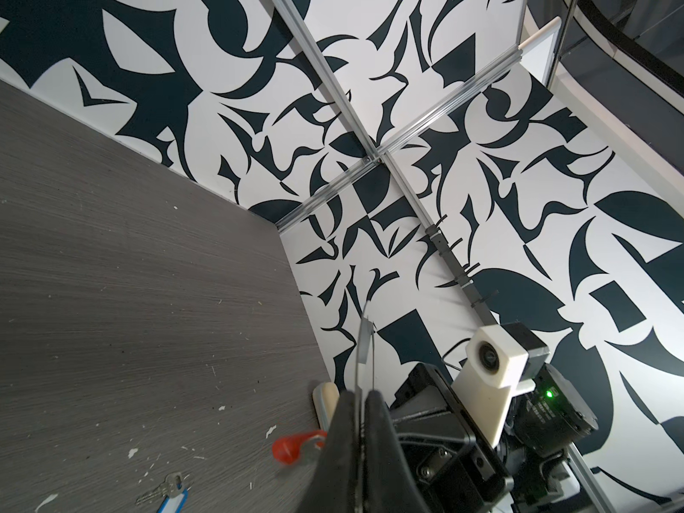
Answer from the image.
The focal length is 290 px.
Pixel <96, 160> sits 51.4 centimeters from the camera.
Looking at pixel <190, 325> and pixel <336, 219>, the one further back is pixel <336, 219>.
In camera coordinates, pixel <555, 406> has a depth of 23.7 centimeters.
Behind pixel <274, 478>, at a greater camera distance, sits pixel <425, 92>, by 33.7 centimeters.
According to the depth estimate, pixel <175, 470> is 38.2 centimeters from the camera.
